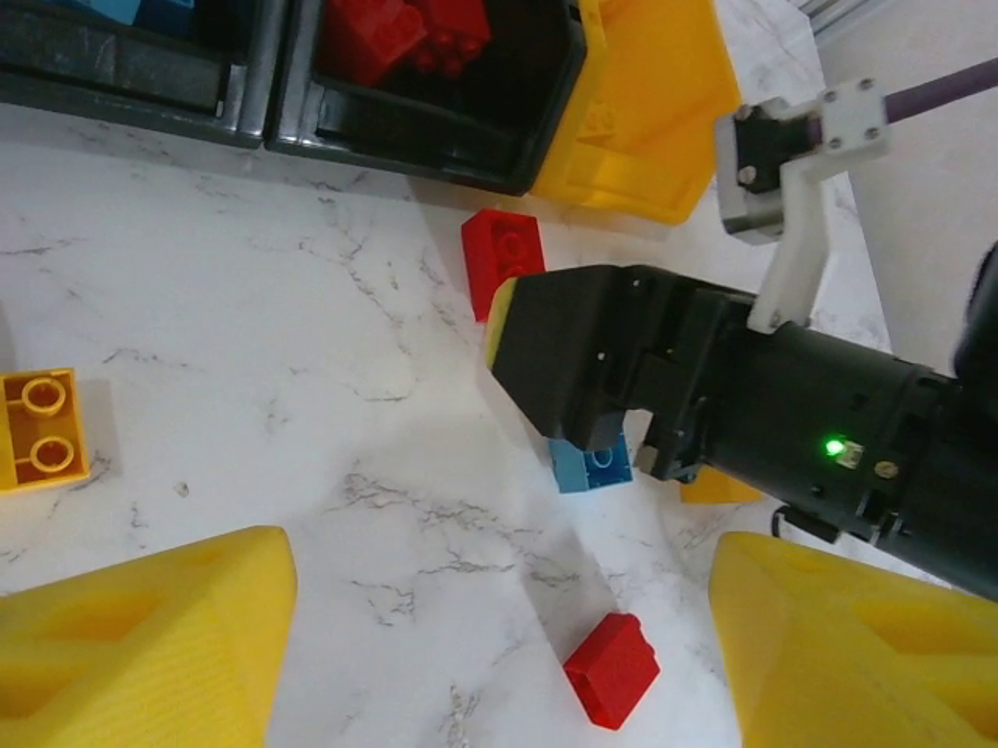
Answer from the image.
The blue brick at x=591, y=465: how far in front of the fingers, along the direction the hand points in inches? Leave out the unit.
6.2
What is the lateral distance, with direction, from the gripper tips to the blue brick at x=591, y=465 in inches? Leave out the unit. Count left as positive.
-1.6
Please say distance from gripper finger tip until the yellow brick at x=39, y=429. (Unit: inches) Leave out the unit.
5.7
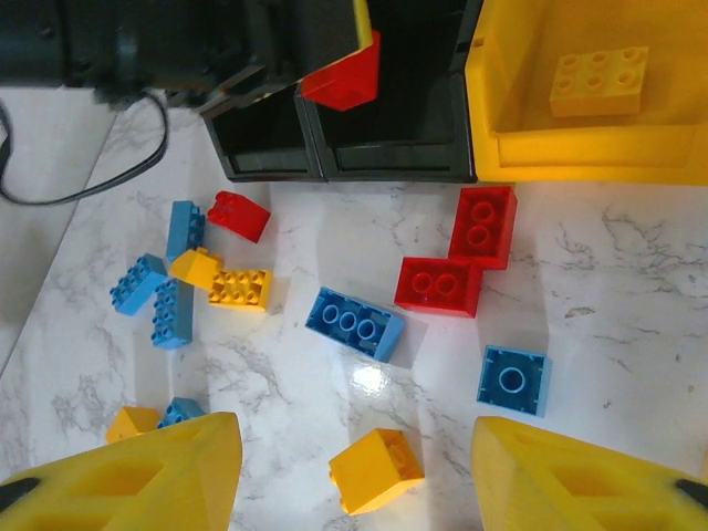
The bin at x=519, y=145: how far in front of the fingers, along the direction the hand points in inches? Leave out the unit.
7.3
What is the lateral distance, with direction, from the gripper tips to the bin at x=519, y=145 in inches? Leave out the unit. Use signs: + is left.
-3.6
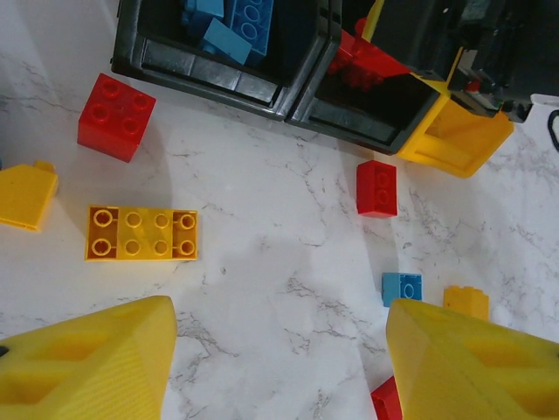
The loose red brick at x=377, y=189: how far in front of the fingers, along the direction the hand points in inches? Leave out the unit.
8.5
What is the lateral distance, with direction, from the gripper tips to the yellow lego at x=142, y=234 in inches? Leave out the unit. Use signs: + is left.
3.3
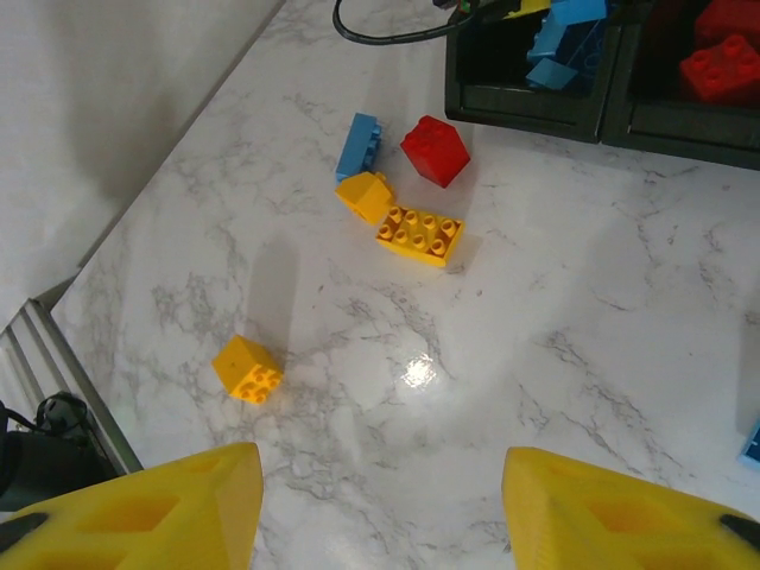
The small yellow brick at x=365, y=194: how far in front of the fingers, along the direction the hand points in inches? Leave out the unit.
11.4
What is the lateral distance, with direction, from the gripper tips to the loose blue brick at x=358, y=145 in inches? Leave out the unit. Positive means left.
0.9
